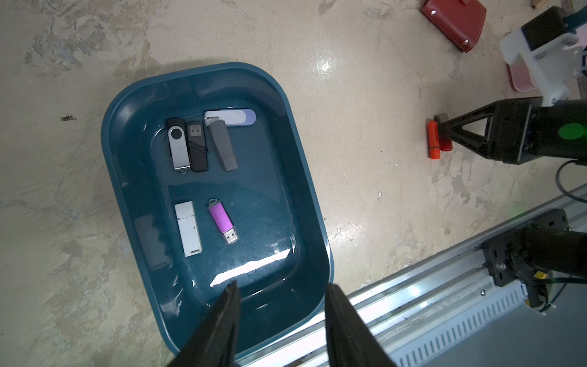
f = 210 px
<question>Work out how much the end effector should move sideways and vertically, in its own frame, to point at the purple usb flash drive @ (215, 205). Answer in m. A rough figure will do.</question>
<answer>It's 0.08 m left and 0.04 m down.</answer>
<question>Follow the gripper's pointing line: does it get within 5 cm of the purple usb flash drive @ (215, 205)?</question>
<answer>no</answer>
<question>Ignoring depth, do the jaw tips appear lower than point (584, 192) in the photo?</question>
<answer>Yes.</answer>
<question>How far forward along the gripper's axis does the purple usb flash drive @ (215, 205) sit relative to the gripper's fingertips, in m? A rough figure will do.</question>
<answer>Around 0.14 m forward.</answer>
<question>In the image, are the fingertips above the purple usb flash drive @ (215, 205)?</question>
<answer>No.</answer>
